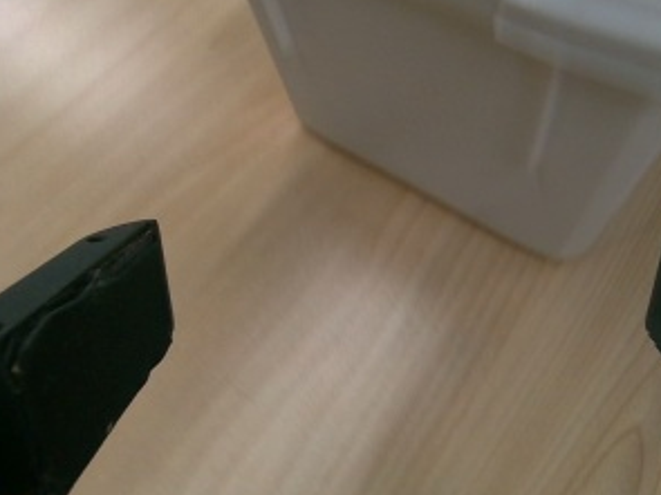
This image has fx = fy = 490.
If I'm looking through this camera, how far away is the surface at (516,48)?
A) 17 cm B) 25 cm C) 11 cm D) 8 cm
C
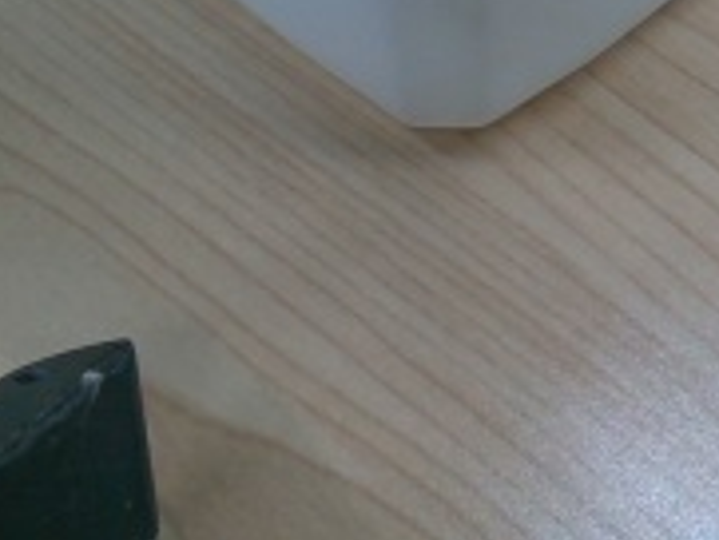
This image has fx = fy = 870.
If I'm looking through this camera, how far away is the surface at (689,101)?
A) 12 cm B) 8 cm C) 18 cm D) 26 cm
A
